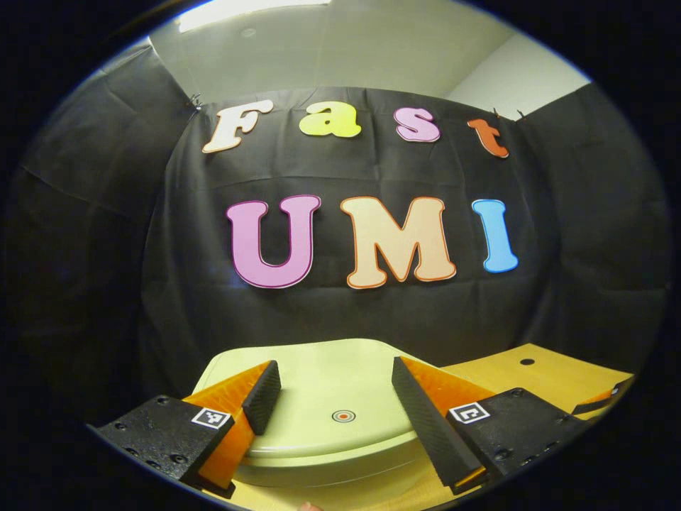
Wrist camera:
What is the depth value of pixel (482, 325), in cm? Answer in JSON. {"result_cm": 61.4}
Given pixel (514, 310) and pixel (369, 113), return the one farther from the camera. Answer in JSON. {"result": "pixel (369, 113)"}
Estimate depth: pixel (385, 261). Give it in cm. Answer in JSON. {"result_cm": 62.7}
